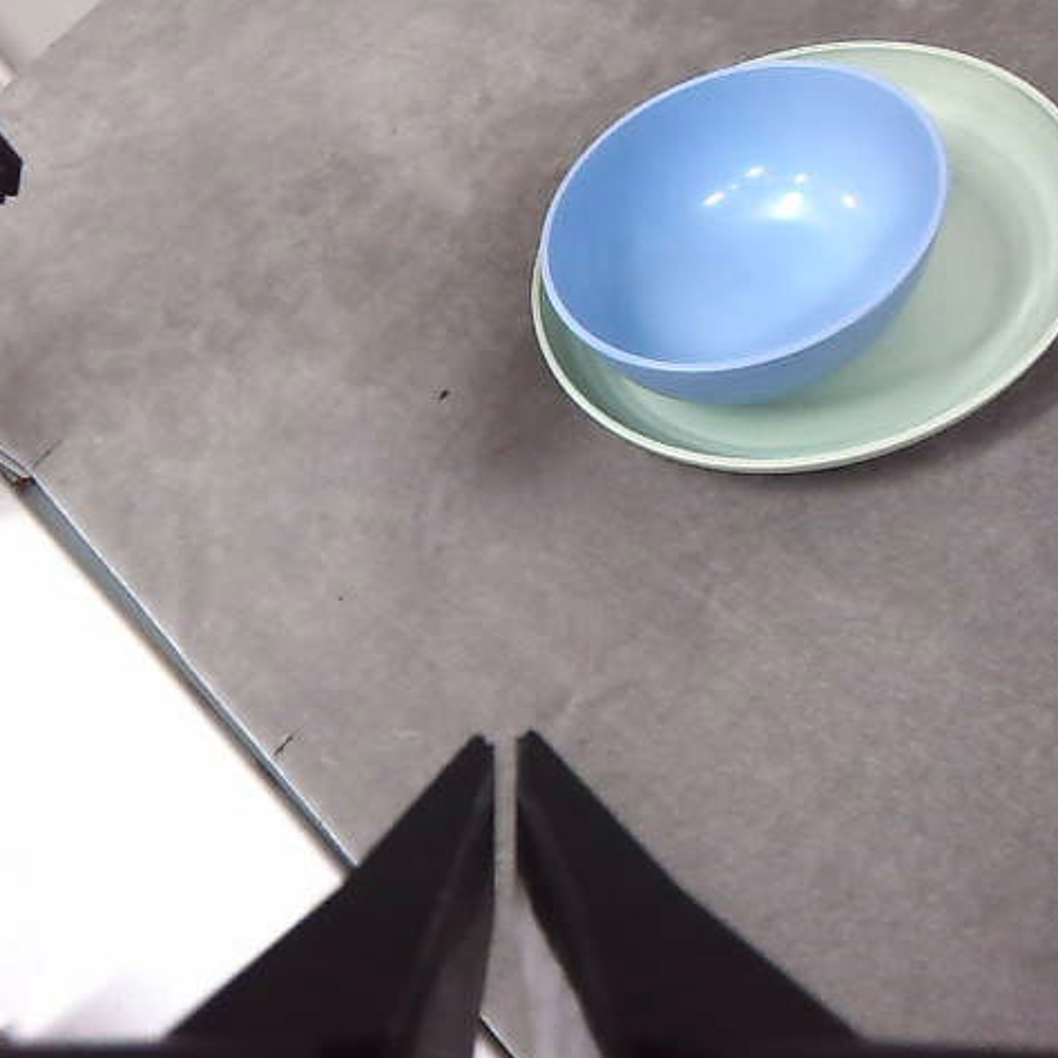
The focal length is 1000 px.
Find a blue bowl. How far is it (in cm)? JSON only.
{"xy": [737, 237], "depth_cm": 39.9}
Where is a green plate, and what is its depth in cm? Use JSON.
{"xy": [1005, 277], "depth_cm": 35.3}
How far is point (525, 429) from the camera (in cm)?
40.3
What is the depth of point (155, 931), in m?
0.35
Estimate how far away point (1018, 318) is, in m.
0.34
